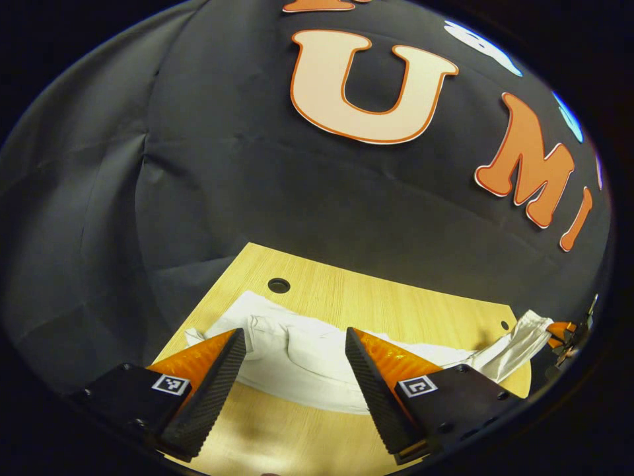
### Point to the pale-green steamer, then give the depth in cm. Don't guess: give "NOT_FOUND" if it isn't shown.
NOT_FOUND

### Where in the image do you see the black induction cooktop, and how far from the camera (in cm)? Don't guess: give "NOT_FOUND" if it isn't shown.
NOT_FOUND

